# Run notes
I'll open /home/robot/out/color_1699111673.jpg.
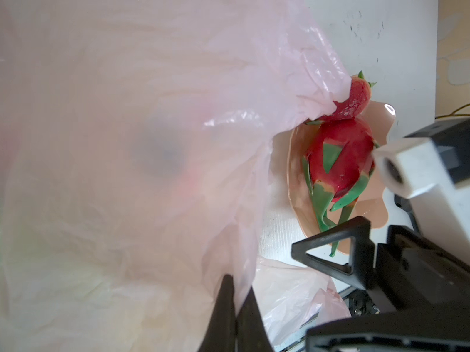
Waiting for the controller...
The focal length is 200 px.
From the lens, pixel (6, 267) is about 20 cm away.
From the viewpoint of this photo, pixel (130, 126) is 23 cm away.
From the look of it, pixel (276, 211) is 32 cm from the camera.
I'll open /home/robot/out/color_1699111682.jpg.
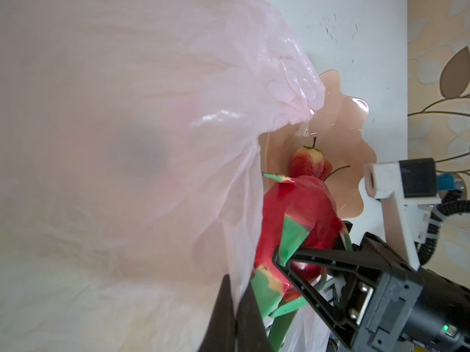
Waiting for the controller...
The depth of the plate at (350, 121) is 37 cm.
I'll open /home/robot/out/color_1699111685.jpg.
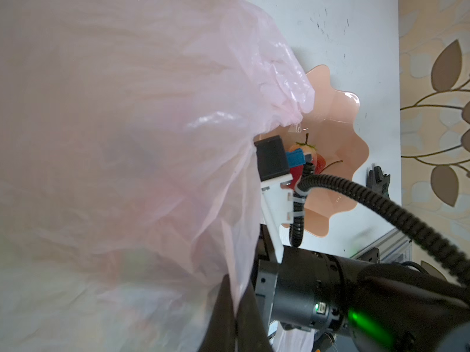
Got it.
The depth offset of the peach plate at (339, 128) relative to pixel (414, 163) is -21 cm.
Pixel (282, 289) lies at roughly 14 cm from the camera.
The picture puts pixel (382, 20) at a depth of 48 cm.
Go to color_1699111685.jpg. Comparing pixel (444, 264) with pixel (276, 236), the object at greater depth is pixel (276, 236).
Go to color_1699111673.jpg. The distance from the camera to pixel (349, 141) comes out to 25 cm.
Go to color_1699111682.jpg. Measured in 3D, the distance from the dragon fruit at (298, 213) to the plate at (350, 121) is 28 cm.
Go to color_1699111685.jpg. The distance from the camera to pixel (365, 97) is 47 cm.
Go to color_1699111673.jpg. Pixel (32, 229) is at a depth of 20 cm.
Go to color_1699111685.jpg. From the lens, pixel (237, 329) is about 7 cm away.
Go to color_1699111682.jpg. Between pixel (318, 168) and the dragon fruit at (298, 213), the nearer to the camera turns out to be the dragon fruit at (298, 213).
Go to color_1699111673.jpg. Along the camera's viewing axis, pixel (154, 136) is 24 cm out.
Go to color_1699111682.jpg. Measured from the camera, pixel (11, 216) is 20 cm away.
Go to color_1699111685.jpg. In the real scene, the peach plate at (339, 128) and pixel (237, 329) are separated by 40 cm, point to point.
